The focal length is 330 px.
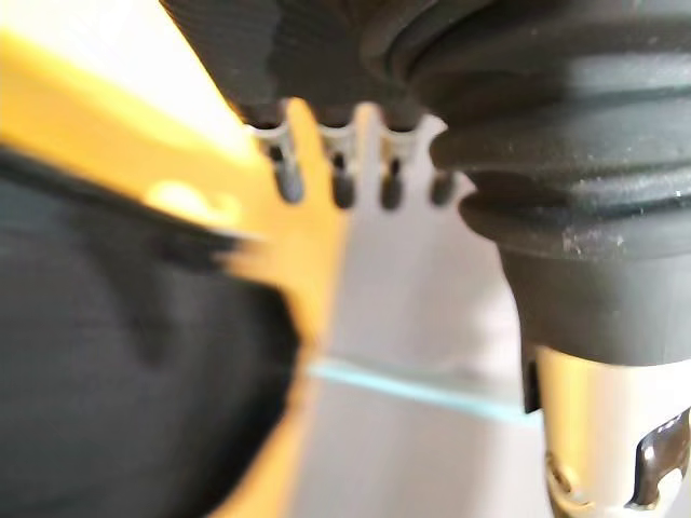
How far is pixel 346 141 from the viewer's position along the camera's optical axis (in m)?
0.128

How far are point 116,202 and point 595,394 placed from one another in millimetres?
160

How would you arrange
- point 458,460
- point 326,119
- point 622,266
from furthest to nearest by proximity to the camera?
point 458,460, point 326,119, point 622,266

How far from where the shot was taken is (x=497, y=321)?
0.554 m

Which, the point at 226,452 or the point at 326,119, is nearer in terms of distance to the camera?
the point at 326,119

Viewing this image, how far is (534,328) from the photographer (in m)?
0.089

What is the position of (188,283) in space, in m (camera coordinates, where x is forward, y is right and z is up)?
(0.153, -0.078, -0.007)

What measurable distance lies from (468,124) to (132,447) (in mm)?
162

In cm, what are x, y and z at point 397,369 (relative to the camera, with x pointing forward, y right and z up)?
(58.4, 7.7, -18.2)

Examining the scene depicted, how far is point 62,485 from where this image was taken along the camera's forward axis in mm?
104

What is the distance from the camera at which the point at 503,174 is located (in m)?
0.065

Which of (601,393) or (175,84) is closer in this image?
(601,393)

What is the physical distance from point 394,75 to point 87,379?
140 mm

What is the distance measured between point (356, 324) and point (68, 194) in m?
0.526

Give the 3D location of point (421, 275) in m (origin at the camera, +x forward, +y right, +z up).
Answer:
(0.586, 0.120, -0.014)

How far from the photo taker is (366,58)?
0.068m

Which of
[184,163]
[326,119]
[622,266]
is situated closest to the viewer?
[622,266]

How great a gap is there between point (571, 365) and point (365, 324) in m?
0.526

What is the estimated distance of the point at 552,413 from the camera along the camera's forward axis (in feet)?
0.311

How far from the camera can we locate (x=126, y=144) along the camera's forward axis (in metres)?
0.126

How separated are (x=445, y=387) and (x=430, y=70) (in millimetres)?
576

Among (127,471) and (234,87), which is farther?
(127,471)

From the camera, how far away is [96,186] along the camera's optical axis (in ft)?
0.361
